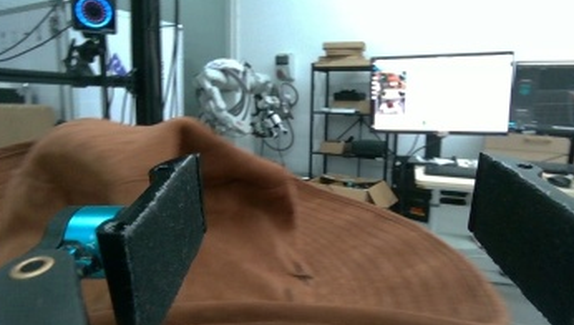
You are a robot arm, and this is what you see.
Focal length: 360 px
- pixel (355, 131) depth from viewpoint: 11 feet.
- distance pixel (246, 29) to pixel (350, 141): 5 feet.
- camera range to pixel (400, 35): 10 feet.
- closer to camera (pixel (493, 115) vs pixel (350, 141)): Pixel (493, 115).
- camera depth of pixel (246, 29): 12 feet.
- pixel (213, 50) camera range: 12 feet.
